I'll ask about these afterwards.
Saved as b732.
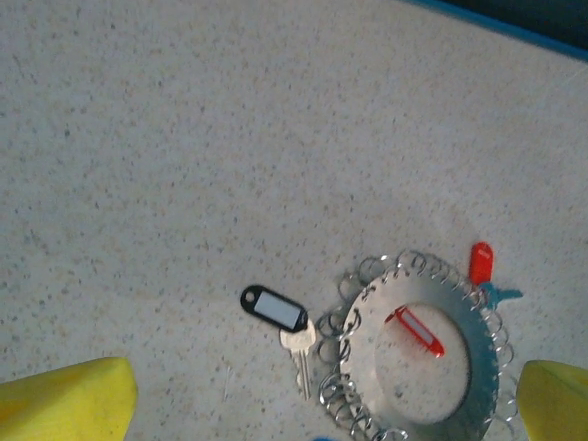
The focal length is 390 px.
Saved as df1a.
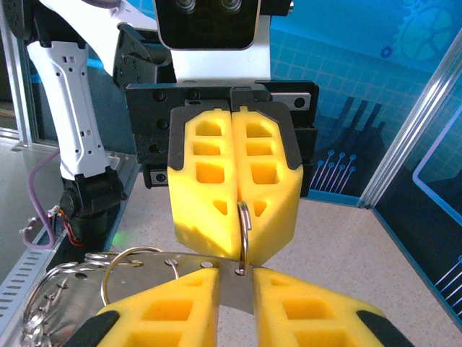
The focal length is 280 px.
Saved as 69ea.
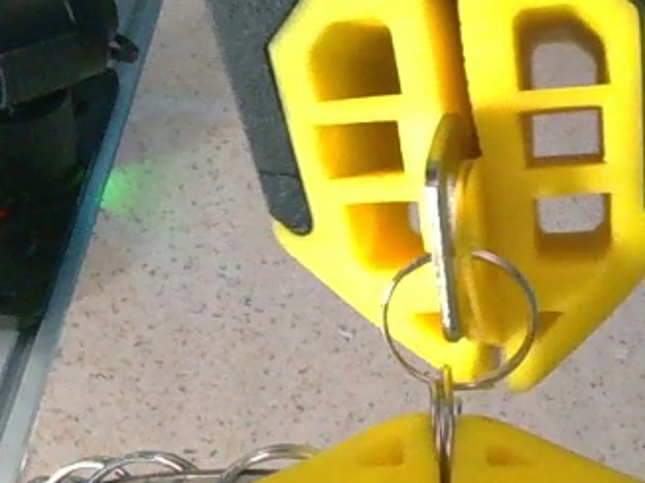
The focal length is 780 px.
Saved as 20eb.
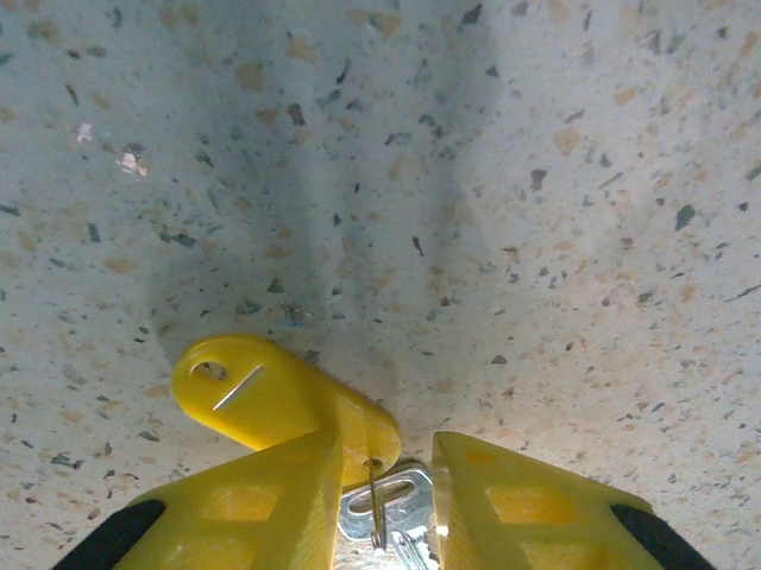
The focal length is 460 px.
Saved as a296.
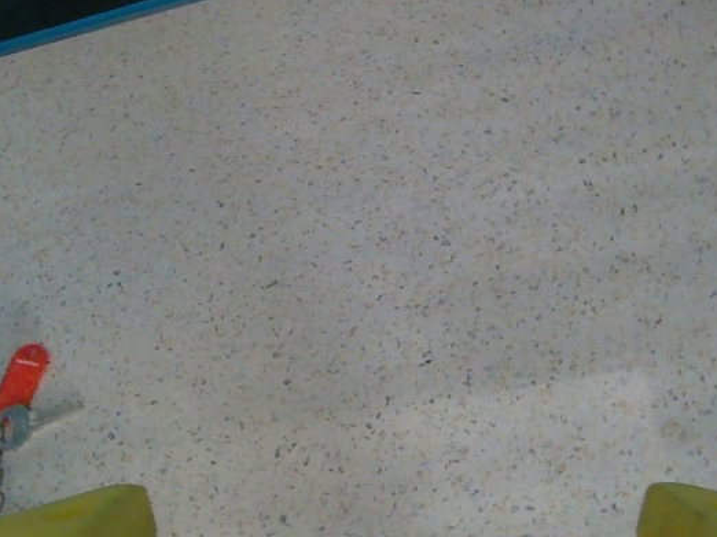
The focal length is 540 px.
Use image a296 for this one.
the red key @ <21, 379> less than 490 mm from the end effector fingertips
Yes

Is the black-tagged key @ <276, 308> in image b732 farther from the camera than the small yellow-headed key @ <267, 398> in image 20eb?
Yes

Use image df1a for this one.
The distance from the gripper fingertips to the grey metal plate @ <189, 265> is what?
16 mm

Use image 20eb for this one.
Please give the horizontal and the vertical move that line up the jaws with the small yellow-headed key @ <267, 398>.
Left: 22 mm, up: 16 mm

